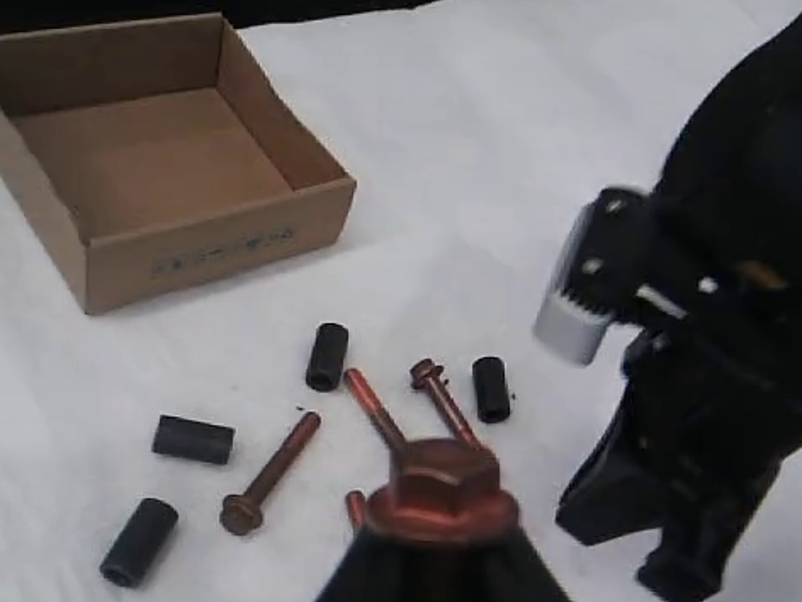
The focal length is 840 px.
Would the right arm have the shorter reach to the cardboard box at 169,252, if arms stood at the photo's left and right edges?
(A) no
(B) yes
A
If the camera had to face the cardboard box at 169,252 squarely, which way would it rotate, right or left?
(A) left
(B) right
A
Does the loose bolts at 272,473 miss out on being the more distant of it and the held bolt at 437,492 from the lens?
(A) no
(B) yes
A
